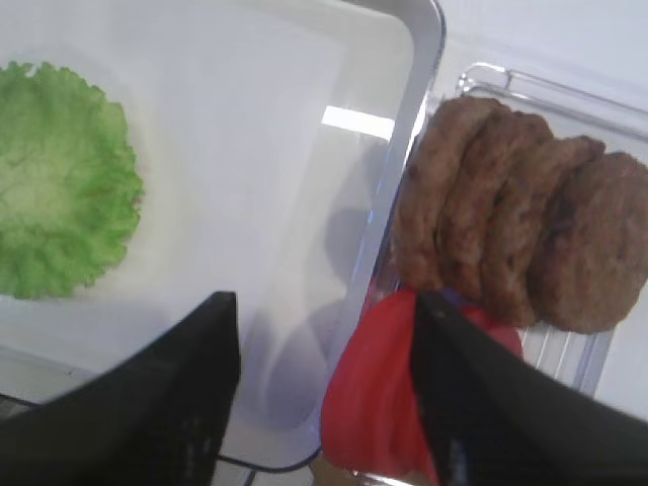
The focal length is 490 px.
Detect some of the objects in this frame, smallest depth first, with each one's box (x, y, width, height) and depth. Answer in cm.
1. brown burger patty: [392, 97, 115, 193], 18.2 cm
2. brown burger patty: [436, 110, 117, 191], 18.9 cm
3. brown burger patty: [480, 137, 124, 190], 19.4 cm
4. red tomato slice: [321, 291, 200, 193], 19.8 cm
5. brown burger patty: [529, 153, 119, 180], 21.4 cm
6. green lettuce leaf: [0, 63, 143, 236], 24.5 cm
7. clear plastic container: [368, 63, 280, 333], 26.5 cm

